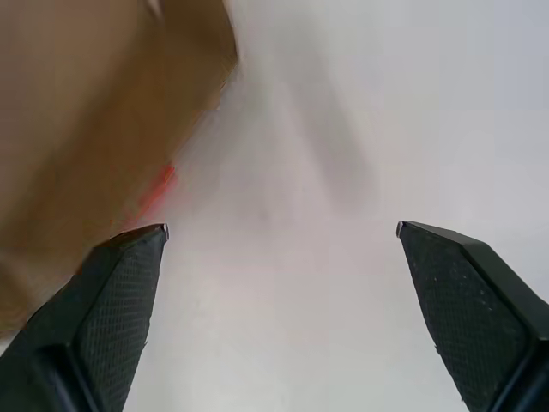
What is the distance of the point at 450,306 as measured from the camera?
7.4cm

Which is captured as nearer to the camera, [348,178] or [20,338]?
[20,338]

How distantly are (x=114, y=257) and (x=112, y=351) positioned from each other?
1.9 cm

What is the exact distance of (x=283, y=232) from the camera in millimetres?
157

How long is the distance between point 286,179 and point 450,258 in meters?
0.093

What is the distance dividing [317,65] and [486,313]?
0.129 meters

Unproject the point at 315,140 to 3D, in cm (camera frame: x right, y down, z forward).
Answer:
(2.2, -3.1, 15.8)

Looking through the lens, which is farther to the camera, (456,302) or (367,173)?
(367,173)

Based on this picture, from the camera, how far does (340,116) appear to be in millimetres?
157

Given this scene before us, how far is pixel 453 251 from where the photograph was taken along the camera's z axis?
2.96 inches

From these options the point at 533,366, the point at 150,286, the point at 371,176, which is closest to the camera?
the point at 533,366

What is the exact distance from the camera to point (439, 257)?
0.262ft

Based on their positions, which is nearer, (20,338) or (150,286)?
(20,338)

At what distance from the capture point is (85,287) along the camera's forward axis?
0.063 metres

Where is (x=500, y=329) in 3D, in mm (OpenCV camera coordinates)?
(42, 22, 61)

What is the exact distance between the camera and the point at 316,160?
0.157 m

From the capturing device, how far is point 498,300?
6.2 centimetres

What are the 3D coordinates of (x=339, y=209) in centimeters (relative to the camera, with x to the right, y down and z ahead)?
(3.2, 0.1, 15.3)

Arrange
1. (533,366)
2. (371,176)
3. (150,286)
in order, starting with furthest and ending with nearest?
(371,176)
(150,286)
(533,366)

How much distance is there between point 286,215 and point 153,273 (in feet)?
0.256

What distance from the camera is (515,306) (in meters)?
0.060

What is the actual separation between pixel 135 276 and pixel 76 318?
0.020 metres
